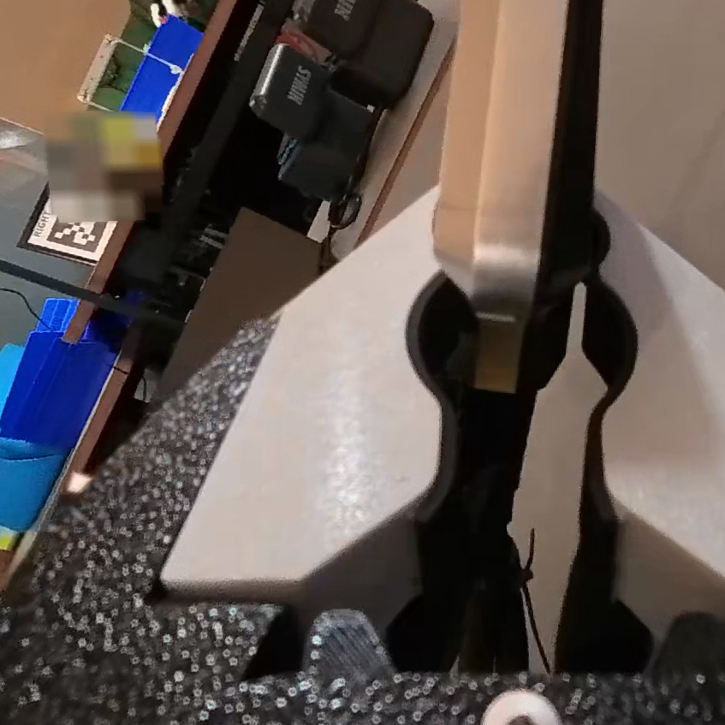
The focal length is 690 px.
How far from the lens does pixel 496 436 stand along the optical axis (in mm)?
111

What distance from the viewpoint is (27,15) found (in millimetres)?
1439

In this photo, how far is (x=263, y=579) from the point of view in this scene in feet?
0.232

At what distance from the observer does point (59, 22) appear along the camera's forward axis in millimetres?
1461

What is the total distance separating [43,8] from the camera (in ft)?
4.732

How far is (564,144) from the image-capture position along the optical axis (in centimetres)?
7.2

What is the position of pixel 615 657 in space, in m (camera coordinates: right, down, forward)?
(0.055, 0.062, 0.148)

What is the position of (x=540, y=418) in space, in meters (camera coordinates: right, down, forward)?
(0.055, 0.016, 0.204)

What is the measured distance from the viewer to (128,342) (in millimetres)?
1791

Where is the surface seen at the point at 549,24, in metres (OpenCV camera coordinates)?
(0.021, -0.038, 0.070)

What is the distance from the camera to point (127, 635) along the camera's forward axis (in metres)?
0.069

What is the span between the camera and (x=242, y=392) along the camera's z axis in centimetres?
9.0
